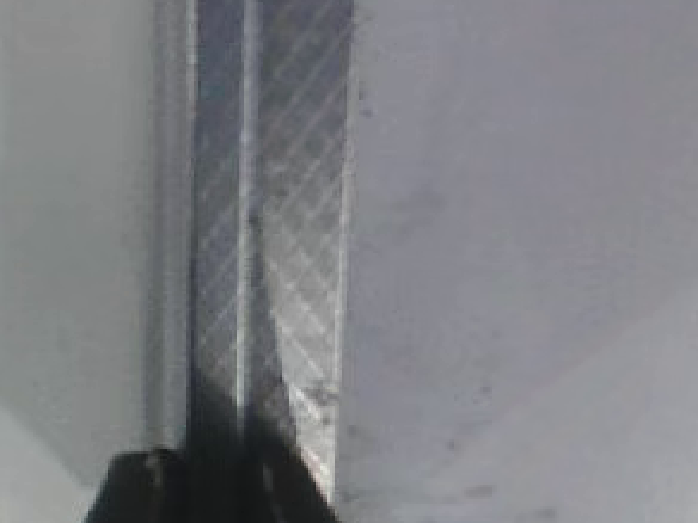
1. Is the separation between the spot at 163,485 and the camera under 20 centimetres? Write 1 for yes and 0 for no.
1
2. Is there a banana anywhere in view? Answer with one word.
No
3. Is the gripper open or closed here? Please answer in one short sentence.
I can't tell for certain, because only dark, blurry shapes show at the bottom edge.
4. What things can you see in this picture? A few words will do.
Pale flat panels, a grey metallic strip, dark shapes at the bottom
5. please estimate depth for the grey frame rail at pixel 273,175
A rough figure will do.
12 centimetres
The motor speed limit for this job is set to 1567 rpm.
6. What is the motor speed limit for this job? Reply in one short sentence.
The motor speed limit is 1567 rpm.
